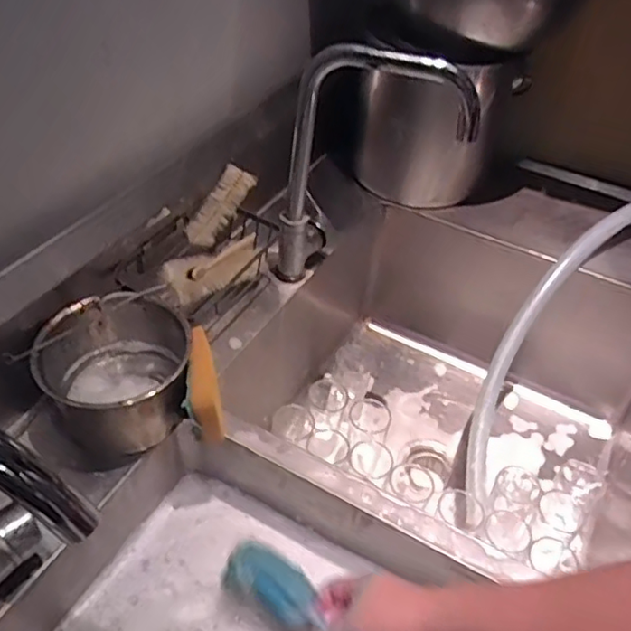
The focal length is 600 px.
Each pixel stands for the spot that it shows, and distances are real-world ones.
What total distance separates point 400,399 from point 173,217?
21.49 inches

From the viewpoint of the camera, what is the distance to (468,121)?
68.9 centimetres

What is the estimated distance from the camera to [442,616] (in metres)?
0.492

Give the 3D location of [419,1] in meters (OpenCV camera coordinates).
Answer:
(0.148, -0.445, 0.853)

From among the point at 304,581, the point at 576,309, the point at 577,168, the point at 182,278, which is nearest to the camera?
the point at 304,581

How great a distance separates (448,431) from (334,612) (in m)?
0.536

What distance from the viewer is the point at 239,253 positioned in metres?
0.781

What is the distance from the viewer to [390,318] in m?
1.299

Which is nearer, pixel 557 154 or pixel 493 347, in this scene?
pixel 557 154

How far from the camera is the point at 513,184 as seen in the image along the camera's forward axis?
125.0cm

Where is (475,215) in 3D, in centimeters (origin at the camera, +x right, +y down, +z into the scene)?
(27.3, -17.1, 103.2)

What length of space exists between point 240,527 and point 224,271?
310 millimetres

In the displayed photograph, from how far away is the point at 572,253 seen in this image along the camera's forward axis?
3.143ft

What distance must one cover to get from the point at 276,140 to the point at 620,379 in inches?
31.03

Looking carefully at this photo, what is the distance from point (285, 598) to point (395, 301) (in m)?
0.784

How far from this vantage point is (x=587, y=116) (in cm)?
99.4

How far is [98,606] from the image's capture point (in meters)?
0.637

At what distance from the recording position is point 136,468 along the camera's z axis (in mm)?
640

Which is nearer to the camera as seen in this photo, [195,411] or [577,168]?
[195,411]

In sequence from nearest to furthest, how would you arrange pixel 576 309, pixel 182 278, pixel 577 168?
1. pixel 182 278
2. pixel 576 309
3. pixel 577 168

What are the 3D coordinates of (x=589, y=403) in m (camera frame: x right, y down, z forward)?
(0.506, 0.162, 1.110)

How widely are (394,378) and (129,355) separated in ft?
1.947
